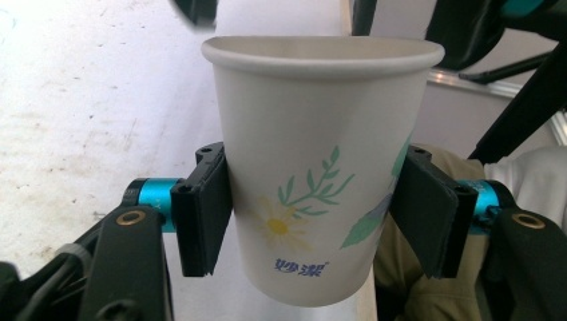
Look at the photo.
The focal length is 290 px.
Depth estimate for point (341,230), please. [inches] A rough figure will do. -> Roughly 3 inches.
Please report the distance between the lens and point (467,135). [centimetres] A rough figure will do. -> Roughly 97 centimetres.
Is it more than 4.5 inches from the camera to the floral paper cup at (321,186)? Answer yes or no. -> No.
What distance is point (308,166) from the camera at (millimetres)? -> Roughly 63 millimetres.
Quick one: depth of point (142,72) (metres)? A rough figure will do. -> Roughly 0.25 metres.
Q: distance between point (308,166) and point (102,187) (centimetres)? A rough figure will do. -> Roughly 18 centimetres.
